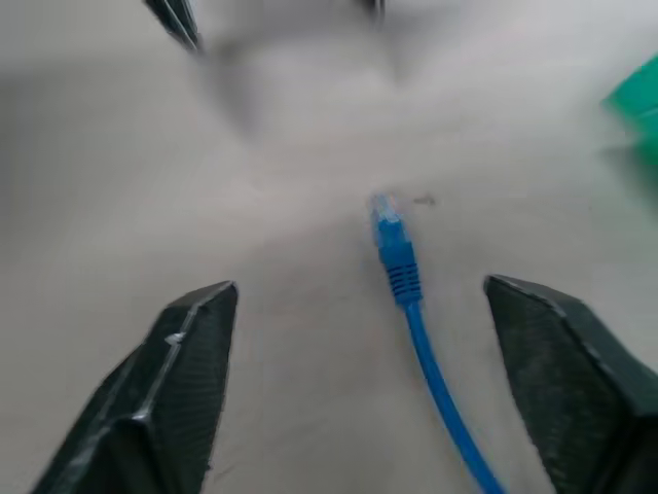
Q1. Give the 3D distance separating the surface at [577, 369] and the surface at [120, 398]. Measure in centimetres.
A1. Close to 7.2 cm.

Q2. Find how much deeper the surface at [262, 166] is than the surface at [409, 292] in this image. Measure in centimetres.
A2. Close to 2.6 cm.

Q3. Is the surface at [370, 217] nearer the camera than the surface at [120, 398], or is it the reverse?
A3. the surface at [120, 398]

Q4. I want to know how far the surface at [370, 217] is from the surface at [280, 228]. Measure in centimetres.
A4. My estimate is 3.3 cm.

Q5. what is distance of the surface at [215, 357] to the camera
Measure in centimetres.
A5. 8.1 cm, roughly.

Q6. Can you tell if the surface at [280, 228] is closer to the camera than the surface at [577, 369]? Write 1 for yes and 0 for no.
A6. 0

